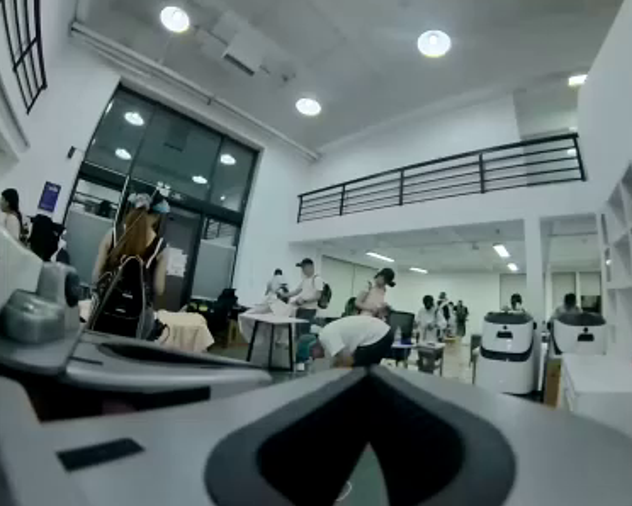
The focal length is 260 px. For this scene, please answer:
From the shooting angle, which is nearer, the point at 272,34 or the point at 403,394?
the point at 403,394

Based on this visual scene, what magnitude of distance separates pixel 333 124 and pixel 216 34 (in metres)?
3.106

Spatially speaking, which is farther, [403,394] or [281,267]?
[281,267]

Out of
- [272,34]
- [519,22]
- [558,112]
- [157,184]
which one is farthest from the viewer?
[157,184]

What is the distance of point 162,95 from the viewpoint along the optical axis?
471.9cm

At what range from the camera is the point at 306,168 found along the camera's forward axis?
6.898 meters

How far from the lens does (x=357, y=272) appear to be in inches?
261.80

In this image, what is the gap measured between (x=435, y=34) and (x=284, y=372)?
5.460 metres

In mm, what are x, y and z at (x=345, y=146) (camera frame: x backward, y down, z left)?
(-6064, -2657, -679)

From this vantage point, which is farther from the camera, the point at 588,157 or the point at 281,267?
the point at 281,267

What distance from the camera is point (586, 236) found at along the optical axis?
8.926 ft

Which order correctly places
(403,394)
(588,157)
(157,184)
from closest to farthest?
(403,394)
(588,157)
(157,184)

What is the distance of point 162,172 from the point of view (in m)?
5.131

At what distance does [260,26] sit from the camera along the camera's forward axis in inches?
141.04

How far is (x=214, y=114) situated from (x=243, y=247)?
3093mm

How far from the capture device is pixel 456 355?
13.661 feet

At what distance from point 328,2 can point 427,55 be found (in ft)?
5.875

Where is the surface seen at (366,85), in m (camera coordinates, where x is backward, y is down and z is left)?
(-4.364, -3.284, -0.864)

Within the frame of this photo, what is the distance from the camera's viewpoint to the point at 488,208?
10.417 feet

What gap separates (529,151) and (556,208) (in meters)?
1.089

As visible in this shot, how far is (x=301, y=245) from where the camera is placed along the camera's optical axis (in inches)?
257.81

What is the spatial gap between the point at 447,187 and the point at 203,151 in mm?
5340

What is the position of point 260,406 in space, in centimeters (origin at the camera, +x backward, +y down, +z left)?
(-7.2, 4.5, 1.8)
